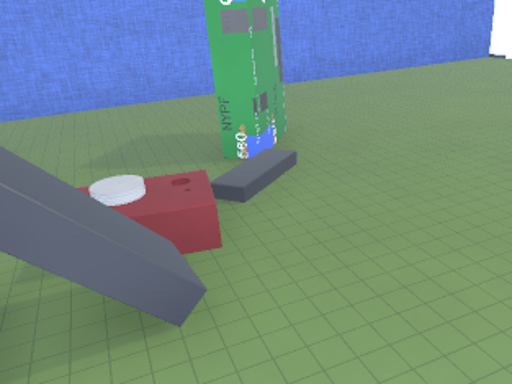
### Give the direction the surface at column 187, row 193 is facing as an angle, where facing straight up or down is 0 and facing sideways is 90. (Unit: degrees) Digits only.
3

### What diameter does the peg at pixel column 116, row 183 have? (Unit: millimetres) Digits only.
32

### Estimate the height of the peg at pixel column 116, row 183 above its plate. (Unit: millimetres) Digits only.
8

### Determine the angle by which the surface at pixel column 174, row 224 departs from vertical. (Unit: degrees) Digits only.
0

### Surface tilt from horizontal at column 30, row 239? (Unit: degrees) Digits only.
90

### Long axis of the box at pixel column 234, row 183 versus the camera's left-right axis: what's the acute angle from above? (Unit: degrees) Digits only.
60

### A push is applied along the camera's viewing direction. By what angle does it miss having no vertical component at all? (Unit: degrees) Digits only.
22

